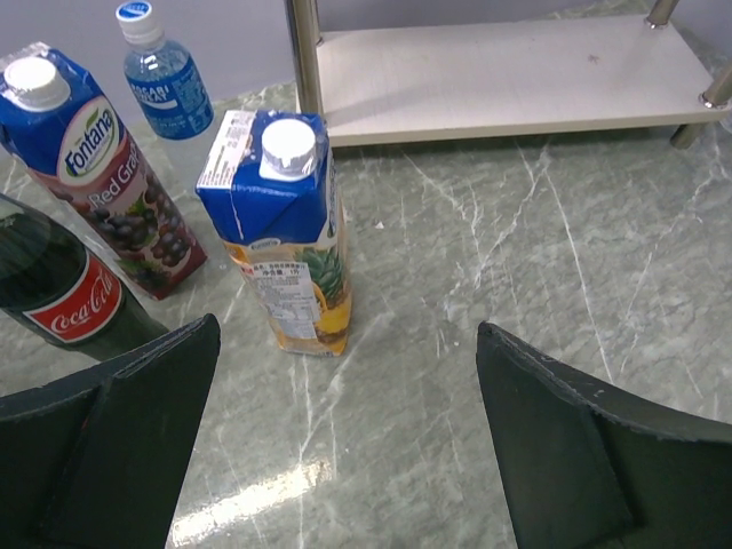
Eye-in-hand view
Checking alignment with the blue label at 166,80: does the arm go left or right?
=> Left
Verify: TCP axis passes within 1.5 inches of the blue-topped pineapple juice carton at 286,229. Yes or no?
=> No
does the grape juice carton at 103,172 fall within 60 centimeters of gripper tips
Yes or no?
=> Yes
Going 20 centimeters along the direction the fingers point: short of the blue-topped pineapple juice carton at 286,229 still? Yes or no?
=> No
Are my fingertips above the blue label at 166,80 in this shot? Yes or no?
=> No
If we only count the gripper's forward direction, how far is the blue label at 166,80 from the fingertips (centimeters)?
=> Approx. 30.2 centimeters
